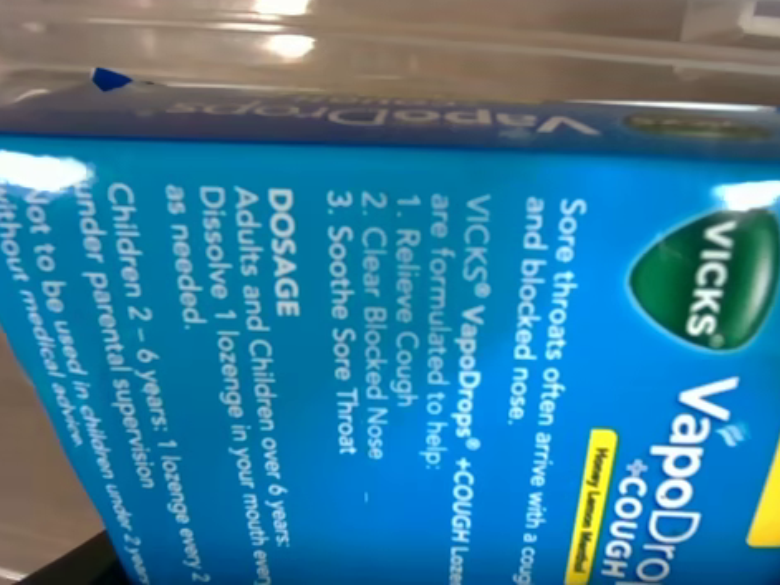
How far are the gripper fingertips from the blue lozenge box at pixel x=423, y=287?
Answer: 62 mm
